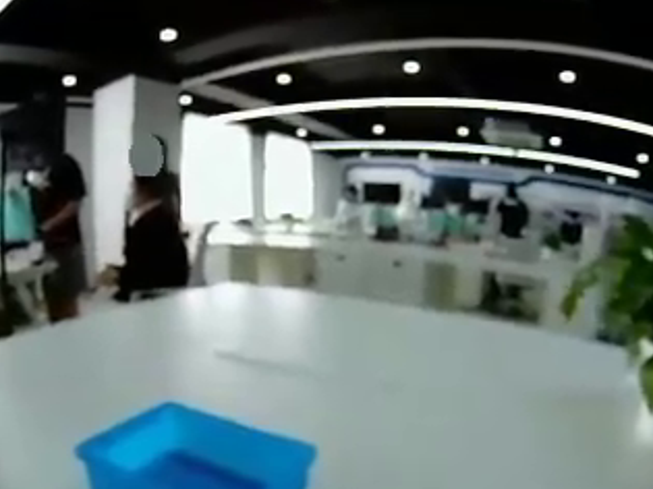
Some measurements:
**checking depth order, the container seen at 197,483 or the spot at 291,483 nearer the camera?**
The spot at 291,483.

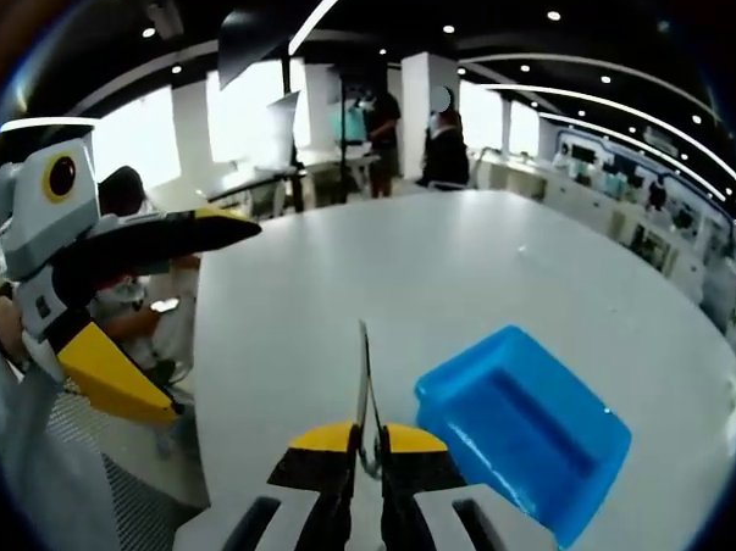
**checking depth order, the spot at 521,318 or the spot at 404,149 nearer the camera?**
The spot at 521,318.

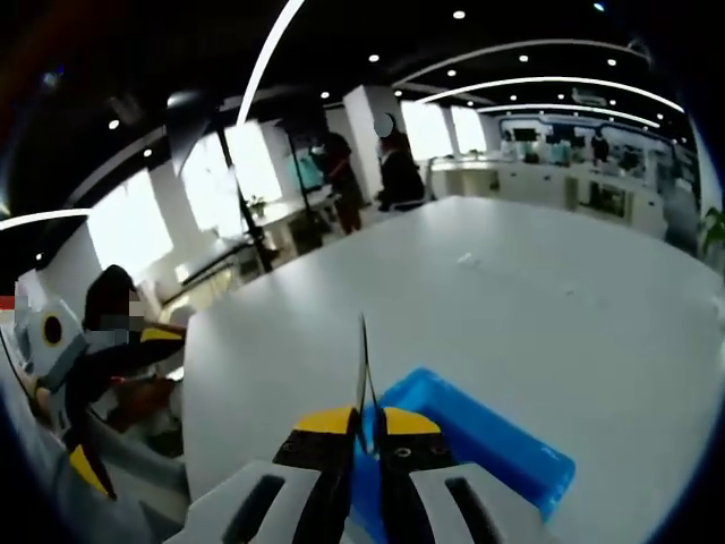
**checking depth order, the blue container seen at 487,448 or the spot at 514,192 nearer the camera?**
The blue container seen at 487,448.

